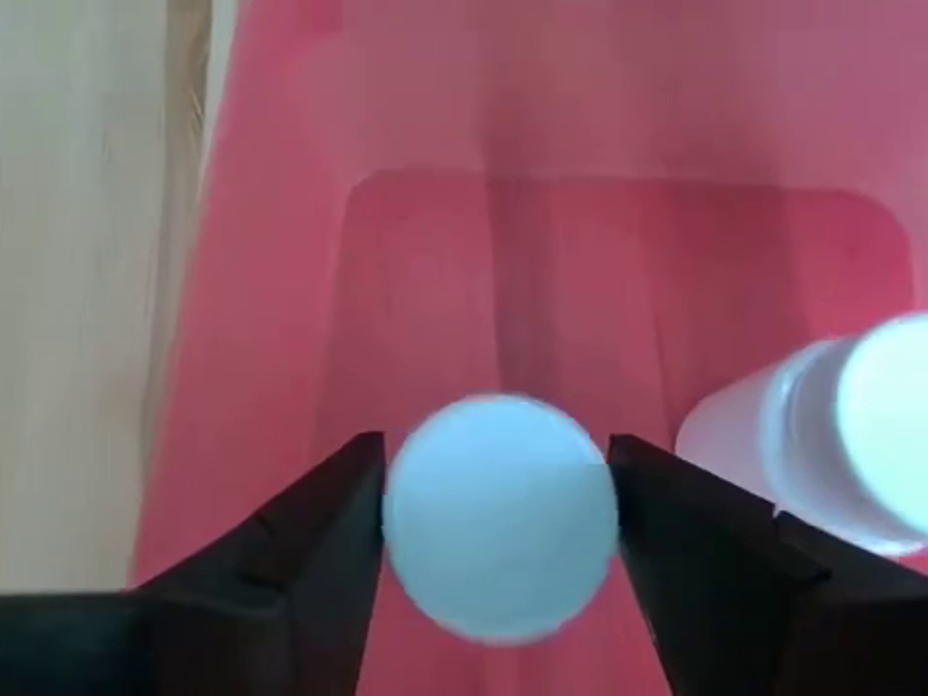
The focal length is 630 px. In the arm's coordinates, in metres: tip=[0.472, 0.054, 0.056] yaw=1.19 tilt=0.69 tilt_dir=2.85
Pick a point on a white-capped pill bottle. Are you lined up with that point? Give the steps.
White-capped pill bottle: at (497, 511)
Where the gripper would land if lowered straight down: (509, 457)
Gap right in the picture ≈ -0.002 m
Gap up in the picture ≈ -0.011 m
Picture right, in the arm's axes = (cos(yaw), sin(yaw)) = (cos(1.19), sin(1.19)) = (0.372, 0.928)
Picture up, in the arm's axes = (-sin(yaw), cos(yaw)) = (-0.928, 0.372)
Move = gap right * picture right + gap up * picture up = -0.002 * (0.372, 0.928) + (-0.011) * (-0.928, 0.372) = (0.009, -0.006) m
New position = tip + move = (0.472, 0.054) + (0.009, -0.006) = (0.481, 0.048) m
Length of the move = sqrt(0.009^2 + (-0.006)^2) = 0.011 m
Lined up (within 0.02 m)? 0.011 < 0.02, so yes
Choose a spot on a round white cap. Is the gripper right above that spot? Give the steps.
Round white cap: at (399, 511)
Where the gripper would land if lowered straight down: (509, 457)
Gap right in the picture ≈ -0.017 m
Gap up in the picture ≈ -0.010 m
Picture right, in the arm's axes = (cos(yaw), sin(yaw)) = (cos(1.19), sin(1.19)) = (0.372, 0.928)
Picture up, in the arm's axes = (-sin(yaw), cos(yaw)) = (-0.928, 0.372)
Move = gap right * picture right + gap up * picture up = -0.017 * (0.372, 0.928) + (-0.010) * (-0.928, 0.372) = (0.003, -0.019) m
New position = tip + move = (0.472, 0.054) + (0.003, -0.019) = (0.475, 0.035) m
Length of the move = sqrt(0.003^2 + (-0.019)^2) = 0.019 m
Lined up (within 0.02 m)? 0.019 < 0.02, so yes
